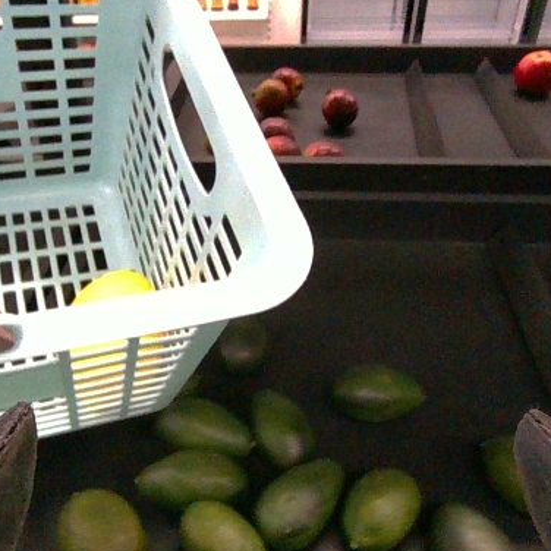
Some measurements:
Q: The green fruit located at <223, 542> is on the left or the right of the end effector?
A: left
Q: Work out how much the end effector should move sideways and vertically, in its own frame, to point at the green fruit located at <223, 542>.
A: left 1.1 cm, down 27.8 cm
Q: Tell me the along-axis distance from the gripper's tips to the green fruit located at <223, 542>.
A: ~18.7 cm
